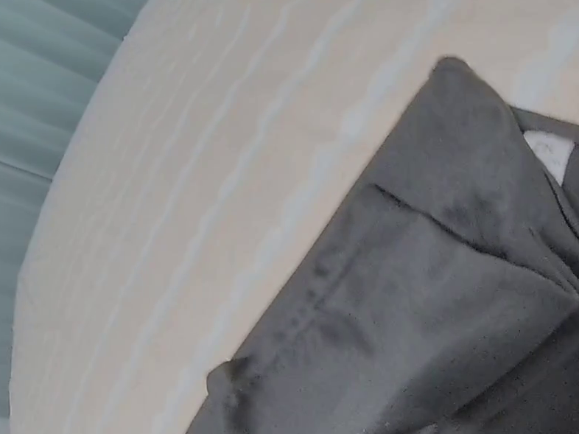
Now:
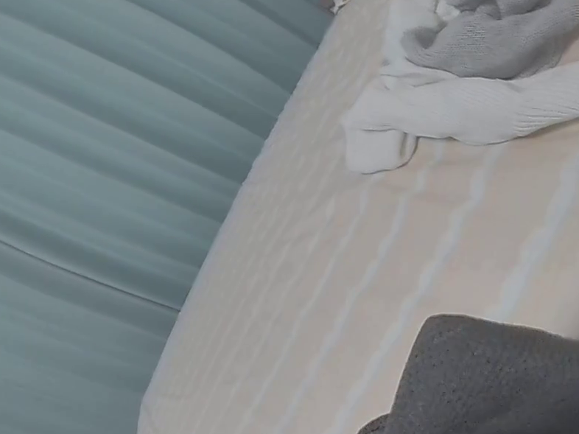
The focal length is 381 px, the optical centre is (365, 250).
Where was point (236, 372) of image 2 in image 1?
[94, 201]
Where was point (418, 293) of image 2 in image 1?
[244, 77]
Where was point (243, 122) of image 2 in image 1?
out of view
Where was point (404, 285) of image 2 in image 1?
[234, 73]
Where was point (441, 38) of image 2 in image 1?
out of view
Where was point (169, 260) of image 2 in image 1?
[46, 124]
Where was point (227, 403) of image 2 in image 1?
[85, 233]
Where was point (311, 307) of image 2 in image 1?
[161, 118]
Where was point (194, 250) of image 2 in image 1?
[73, 113]
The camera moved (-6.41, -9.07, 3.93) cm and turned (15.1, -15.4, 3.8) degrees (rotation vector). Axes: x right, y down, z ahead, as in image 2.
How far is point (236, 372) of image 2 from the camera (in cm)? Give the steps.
Match in image 1: (94, 201)
Lens distortion: too large to triangulate
Estimated depth ≈ 55.1 cm
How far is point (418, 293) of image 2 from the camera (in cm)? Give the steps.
Match in image 1: (244, 77)
Lens distortion: too large to triangulate
Estimated depth ≈ 29.8 cm
